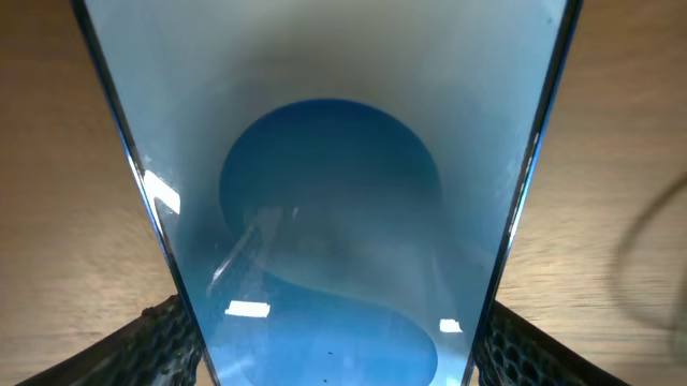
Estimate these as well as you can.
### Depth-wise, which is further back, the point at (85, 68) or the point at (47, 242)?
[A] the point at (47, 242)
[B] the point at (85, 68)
[A]

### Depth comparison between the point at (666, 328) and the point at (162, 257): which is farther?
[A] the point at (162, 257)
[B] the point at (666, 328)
[B]

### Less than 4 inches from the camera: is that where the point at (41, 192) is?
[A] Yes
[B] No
[B]

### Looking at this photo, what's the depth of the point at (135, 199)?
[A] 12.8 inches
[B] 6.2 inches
[B]

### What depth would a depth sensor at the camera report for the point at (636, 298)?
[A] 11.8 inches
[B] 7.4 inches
[B]

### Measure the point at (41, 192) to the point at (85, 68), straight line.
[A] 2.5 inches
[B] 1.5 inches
[A]

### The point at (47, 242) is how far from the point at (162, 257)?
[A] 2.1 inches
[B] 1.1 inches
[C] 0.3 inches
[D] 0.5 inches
[A]

